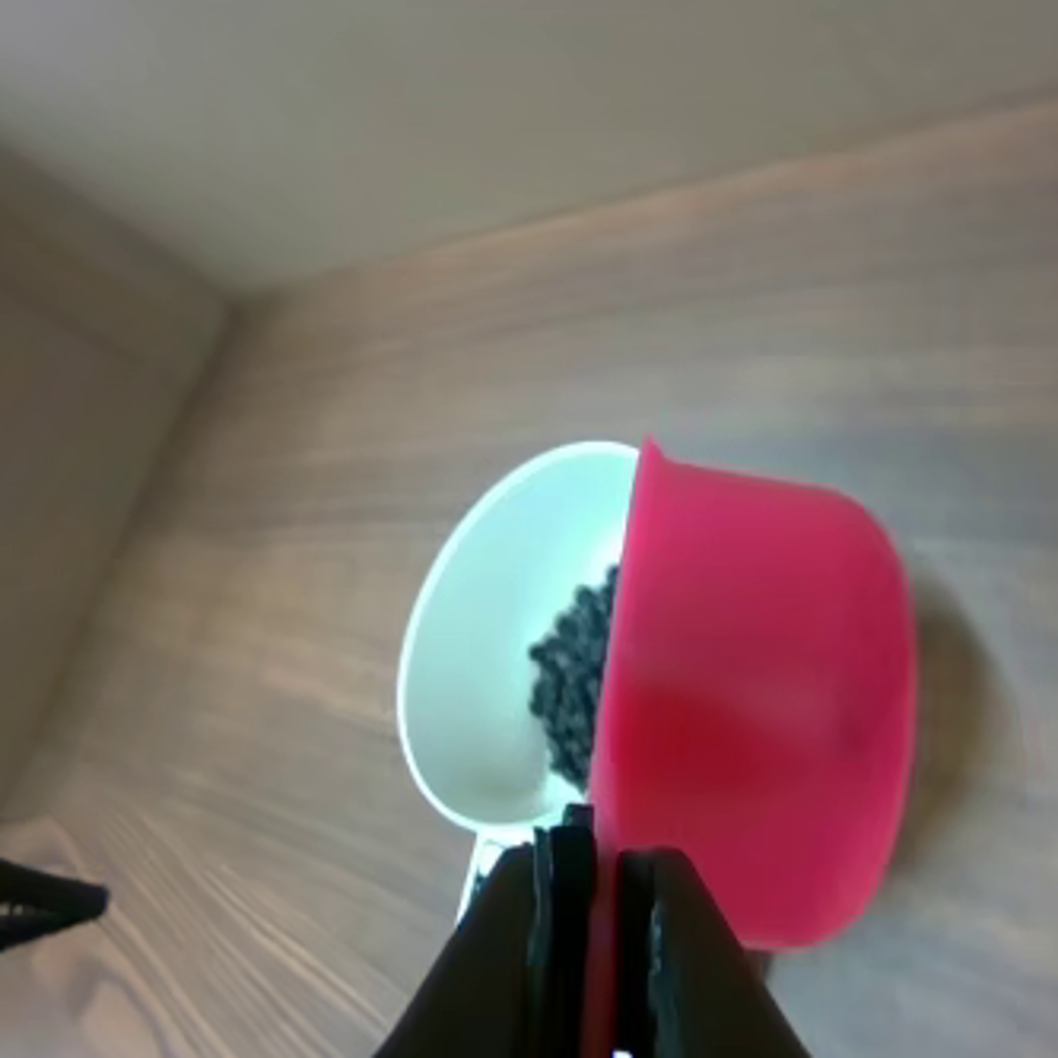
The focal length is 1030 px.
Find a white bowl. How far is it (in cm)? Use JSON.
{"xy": [535, 541], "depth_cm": 49.1}
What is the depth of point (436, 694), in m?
0.473
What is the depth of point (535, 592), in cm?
50.0
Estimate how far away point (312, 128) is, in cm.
75.6
